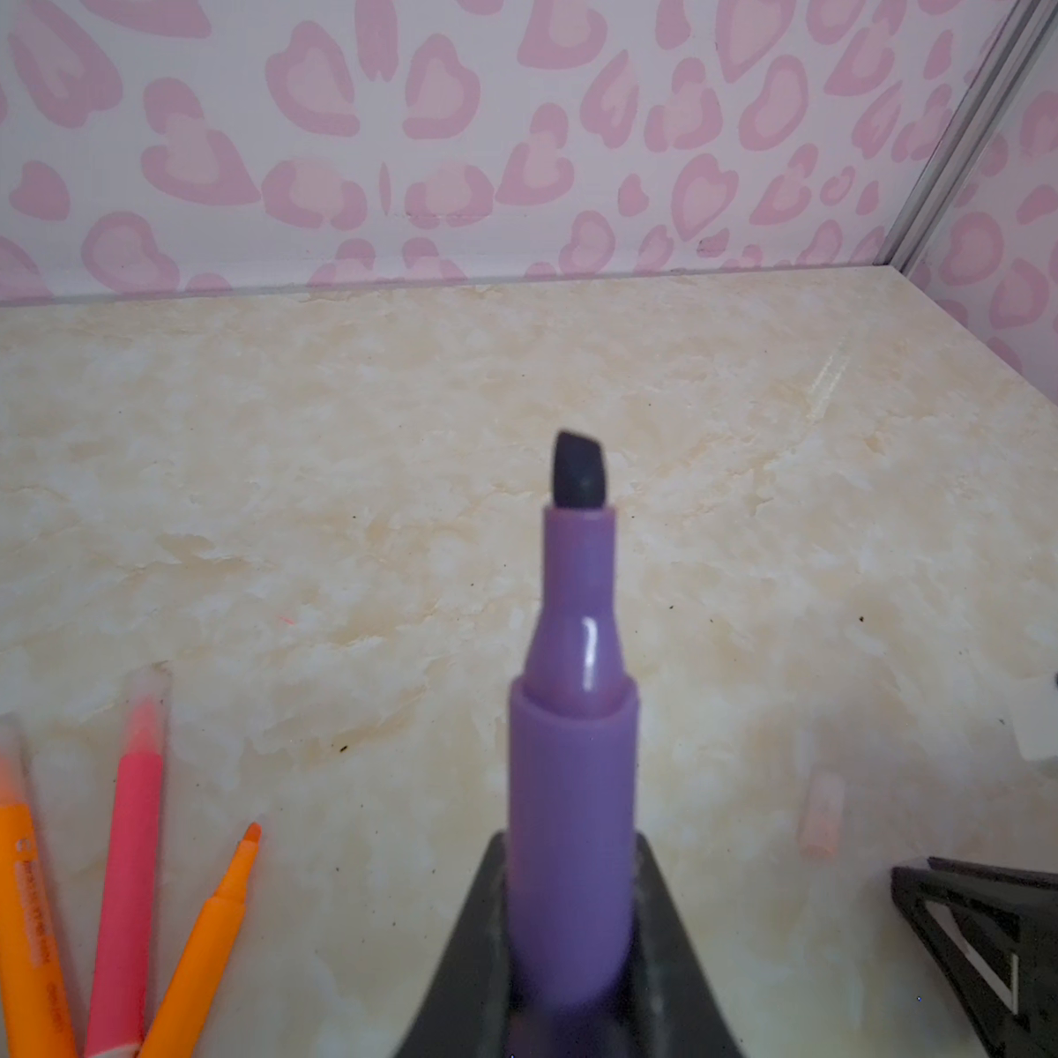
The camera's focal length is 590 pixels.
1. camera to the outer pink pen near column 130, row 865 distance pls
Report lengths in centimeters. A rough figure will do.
22 cm
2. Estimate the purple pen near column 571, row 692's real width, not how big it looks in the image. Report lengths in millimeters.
13 mm
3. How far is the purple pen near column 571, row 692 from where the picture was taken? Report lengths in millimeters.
61 mm
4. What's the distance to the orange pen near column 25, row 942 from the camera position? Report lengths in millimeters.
200 mm
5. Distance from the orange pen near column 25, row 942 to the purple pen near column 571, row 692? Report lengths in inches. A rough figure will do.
10 in
